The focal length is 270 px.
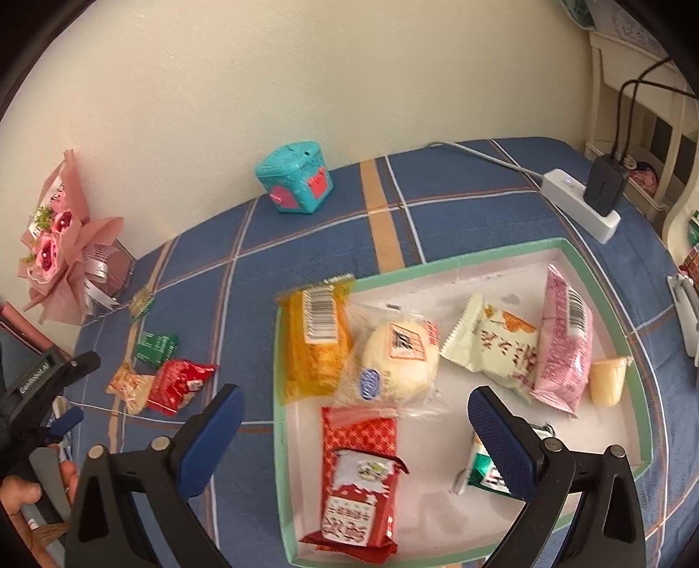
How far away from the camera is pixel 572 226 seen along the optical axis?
0.235 metres

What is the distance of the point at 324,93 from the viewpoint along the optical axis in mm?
310

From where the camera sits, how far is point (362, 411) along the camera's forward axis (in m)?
0.158

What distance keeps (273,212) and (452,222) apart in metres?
0.269

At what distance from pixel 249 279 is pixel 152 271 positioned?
1.017ft

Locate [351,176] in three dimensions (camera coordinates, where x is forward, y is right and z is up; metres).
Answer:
(0.387, -0.005, 0.205)

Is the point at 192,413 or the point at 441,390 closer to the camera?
the point at 441,390

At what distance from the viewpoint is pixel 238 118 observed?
1.049 feet

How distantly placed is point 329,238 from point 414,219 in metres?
0.104

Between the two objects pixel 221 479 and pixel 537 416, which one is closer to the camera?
pixel 537 416

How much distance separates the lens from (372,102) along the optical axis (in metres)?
0.327

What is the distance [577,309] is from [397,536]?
212 mm

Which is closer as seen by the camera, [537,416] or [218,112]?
[537,416]

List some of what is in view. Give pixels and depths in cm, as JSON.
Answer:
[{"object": "red-and-white packet", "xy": [358, 480], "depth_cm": 14.3}, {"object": "green-rimmed tray", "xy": [493, 258], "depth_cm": 22.2}]

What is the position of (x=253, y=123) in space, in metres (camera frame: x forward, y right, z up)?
(0.332, -0.161, 0.293)

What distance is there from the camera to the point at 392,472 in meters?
0.142

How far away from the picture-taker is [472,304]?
207mm

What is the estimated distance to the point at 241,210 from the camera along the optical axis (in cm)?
42.9
